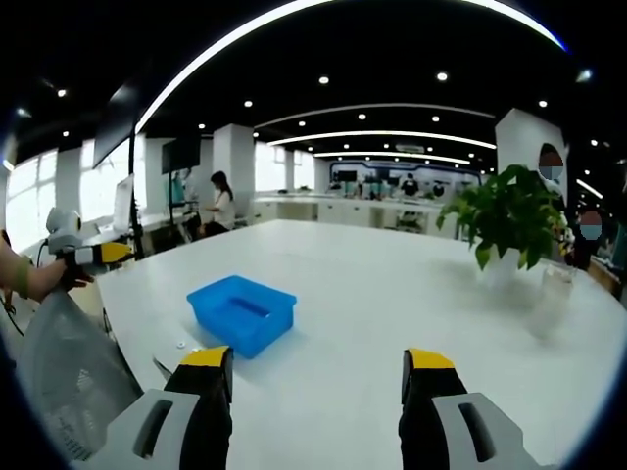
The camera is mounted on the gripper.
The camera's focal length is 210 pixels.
camera-nearest of the spot at 301,338 and the spot at 345,132: spot at 301,338
the spot at 405,271 camera distance (meters): 0.560
farther target (the spot at 380,103, the spot at 159,366): spot at 380,103
distance between the spot at 301,338 and the spot at 380,103 (meters): 4.052
